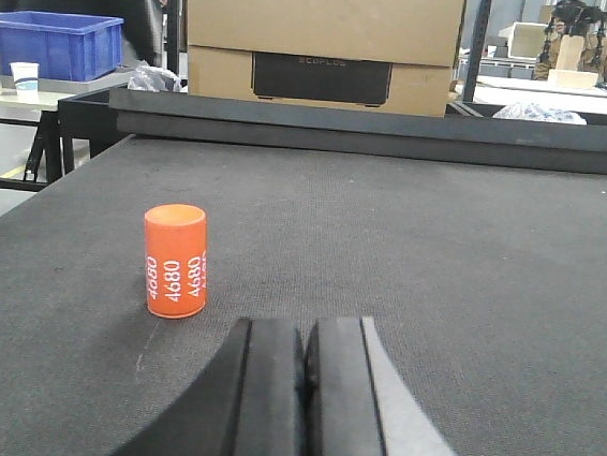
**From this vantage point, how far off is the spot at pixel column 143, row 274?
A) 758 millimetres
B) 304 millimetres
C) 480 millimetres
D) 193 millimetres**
C

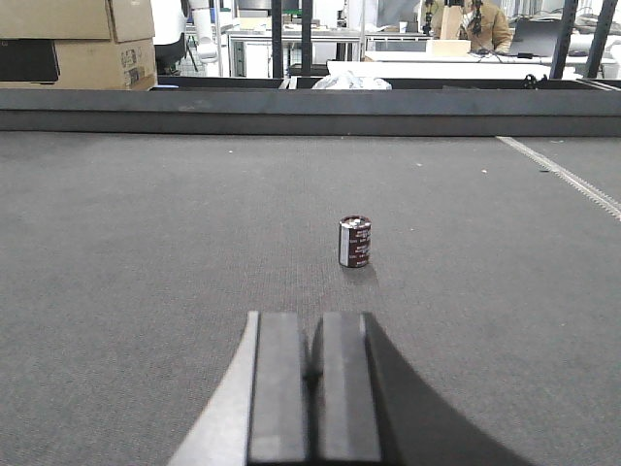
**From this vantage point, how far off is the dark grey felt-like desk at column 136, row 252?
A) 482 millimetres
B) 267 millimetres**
A

